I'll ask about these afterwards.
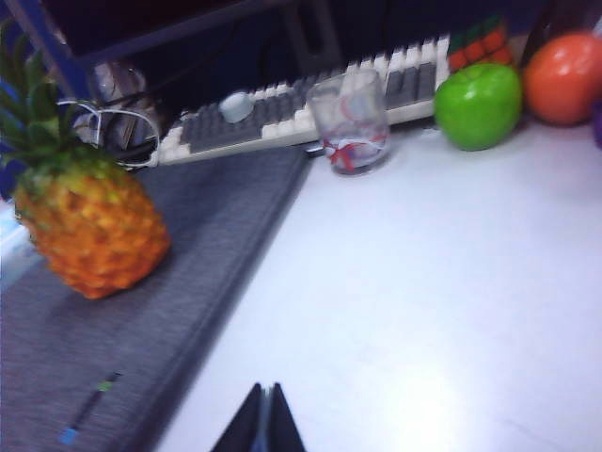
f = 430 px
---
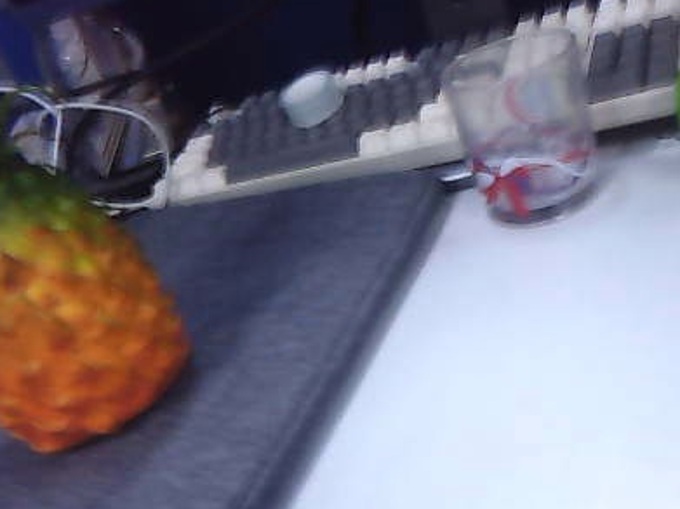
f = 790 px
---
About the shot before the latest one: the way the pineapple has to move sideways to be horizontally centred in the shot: right.
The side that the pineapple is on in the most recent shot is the left.
